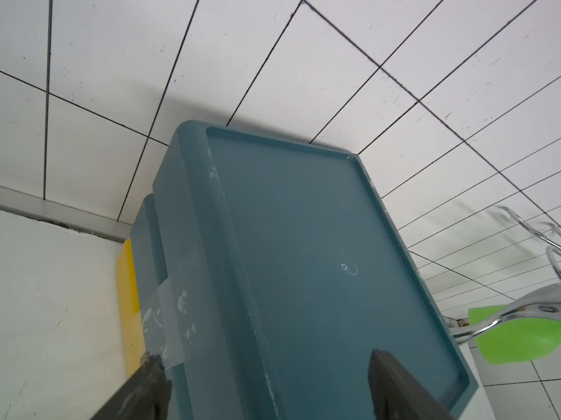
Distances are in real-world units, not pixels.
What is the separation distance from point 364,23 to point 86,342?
0.35m

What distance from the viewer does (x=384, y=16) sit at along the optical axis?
198 mm

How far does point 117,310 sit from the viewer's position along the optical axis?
0.920 feet

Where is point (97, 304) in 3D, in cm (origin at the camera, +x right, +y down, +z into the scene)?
(-19.2, 9.3, 27.2)

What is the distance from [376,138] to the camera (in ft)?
0.93

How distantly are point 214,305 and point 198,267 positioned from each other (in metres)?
0.02

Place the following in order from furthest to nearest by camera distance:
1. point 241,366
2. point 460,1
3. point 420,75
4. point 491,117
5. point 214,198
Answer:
point 491,117 > point 420,75 > point 460,1 > point 214,198 > point 241,366

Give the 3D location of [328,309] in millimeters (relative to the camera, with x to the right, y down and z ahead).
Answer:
(28, 57, 169)

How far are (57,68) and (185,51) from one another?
0.10m

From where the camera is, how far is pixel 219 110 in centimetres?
24.1

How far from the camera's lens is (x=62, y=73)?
20.2 cm

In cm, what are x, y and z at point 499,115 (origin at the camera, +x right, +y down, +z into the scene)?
(20.5, -8.4, 27.5)

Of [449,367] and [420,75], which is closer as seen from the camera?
[449,367]

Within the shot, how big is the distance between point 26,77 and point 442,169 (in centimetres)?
40.8

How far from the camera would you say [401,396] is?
75 mm

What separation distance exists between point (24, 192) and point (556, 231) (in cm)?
70.5

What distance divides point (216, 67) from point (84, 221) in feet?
0.79

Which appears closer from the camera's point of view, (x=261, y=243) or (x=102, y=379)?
(x=261, y=243)

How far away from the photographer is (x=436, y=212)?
0.39m

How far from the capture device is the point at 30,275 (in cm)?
24.8

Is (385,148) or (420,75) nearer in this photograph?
(420,75)

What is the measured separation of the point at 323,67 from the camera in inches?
8.69

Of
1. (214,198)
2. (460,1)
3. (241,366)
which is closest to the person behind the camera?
(241,366)
